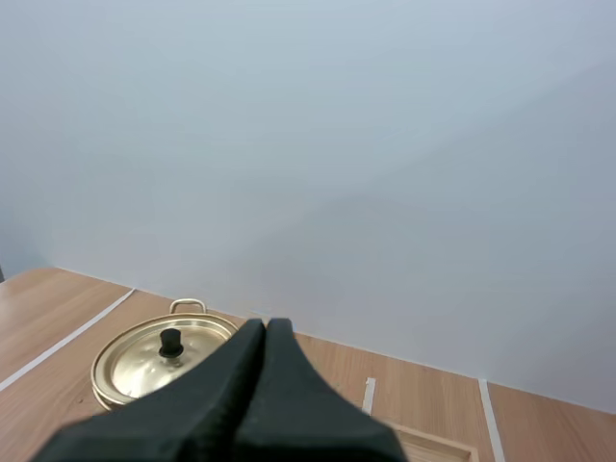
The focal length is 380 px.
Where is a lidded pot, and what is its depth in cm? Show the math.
Position in the image: (164, 356)
Endpoints: (93, 389), (215, 316)
Size in the image = √((215 − 93)² + (389 − 316)²) = 142 px
True size ≈ 16.5 cm
Distance from the camera = focal length × true size ÷ size in the image = 380 × 16.5 ÷ 142 = 44.2 cm
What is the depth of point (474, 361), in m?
0.561
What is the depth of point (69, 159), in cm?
62.2
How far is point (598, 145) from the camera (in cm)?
42.1
